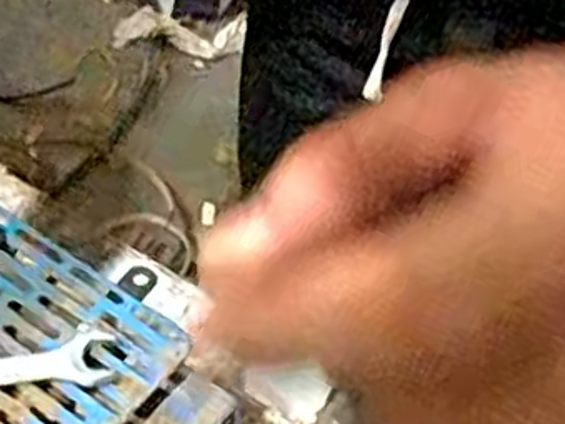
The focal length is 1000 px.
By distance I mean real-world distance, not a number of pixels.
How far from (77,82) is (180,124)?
0.636 ft

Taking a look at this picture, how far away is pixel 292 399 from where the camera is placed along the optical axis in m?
0.583

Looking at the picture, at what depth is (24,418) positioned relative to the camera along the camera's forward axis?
391mm

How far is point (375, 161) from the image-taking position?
0.644 ft

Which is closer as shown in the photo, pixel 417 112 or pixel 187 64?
pixel 417 112

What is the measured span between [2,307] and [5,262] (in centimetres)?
2.6

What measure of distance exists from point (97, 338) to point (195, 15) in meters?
1.478

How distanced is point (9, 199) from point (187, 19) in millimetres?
1082

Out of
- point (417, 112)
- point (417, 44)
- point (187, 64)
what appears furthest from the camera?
point (187, 64)

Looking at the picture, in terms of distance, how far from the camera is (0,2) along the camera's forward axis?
1.819 m

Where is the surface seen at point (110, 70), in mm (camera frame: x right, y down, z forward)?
(-302, -248, 1733)

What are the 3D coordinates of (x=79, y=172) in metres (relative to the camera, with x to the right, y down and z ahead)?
(-0.330, -0.064, 1.604)

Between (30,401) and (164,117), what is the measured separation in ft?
4.403

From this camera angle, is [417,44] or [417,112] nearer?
[417,112]

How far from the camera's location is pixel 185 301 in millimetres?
754

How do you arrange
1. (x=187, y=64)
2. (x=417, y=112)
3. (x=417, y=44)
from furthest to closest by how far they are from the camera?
(x=187, y=64) > (x=417, y=44) > (x=417, y=112)

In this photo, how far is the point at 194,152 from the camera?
1670 mm

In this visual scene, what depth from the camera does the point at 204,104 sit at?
173.3 cm

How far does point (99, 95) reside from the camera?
170.6 centimetres

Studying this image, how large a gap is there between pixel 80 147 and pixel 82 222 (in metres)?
0.143

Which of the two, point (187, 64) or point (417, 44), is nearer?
point (417, 44)

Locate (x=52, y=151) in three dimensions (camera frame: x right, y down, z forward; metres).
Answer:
(-0.376, -0.100, 1.612)

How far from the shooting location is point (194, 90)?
1747mm
